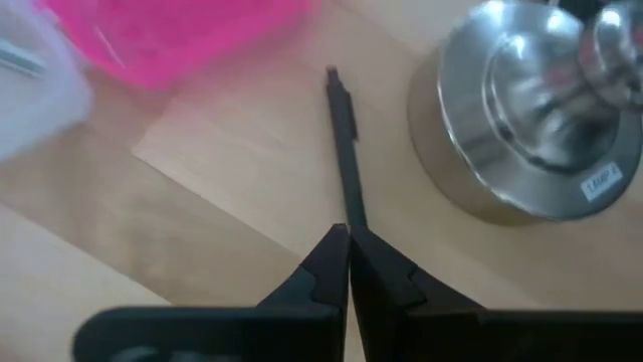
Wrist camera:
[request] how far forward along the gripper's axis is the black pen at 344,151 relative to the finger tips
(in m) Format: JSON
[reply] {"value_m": 0.075}
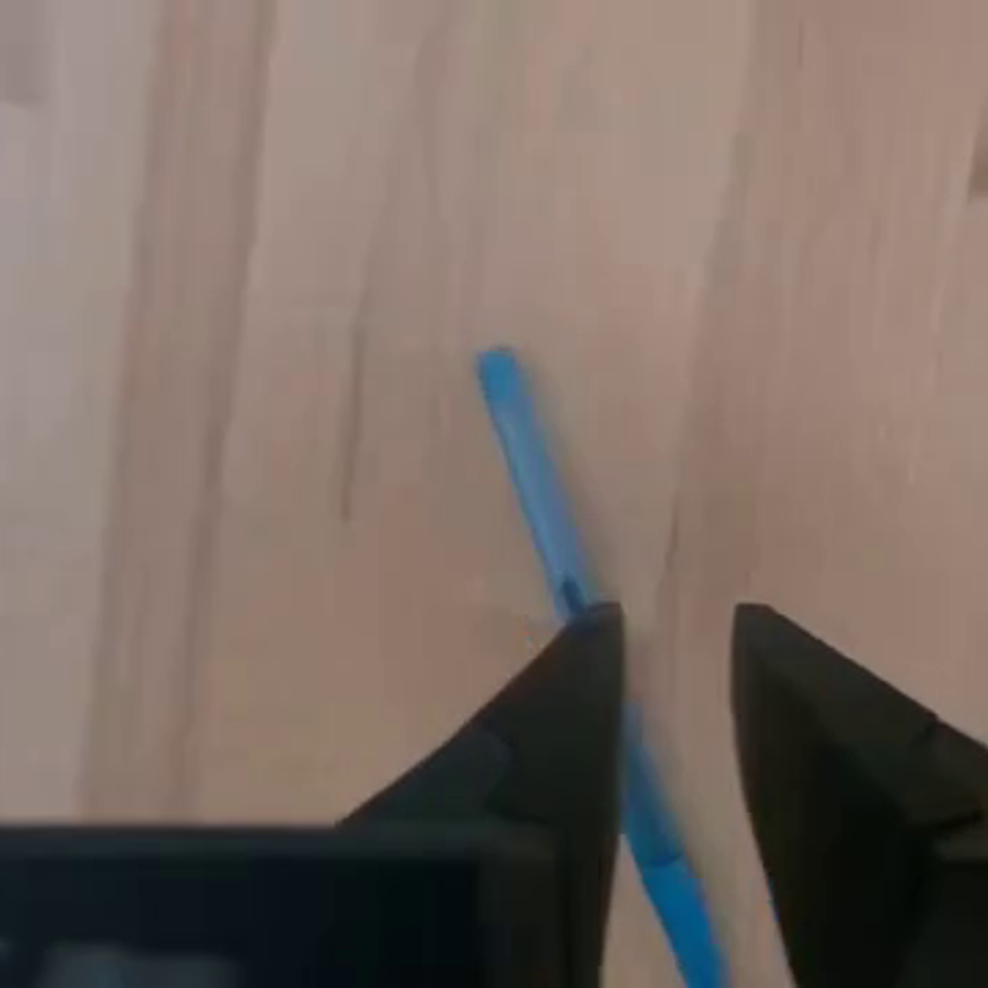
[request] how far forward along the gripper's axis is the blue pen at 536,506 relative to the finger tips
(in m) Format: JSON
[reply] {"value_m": 0.068}
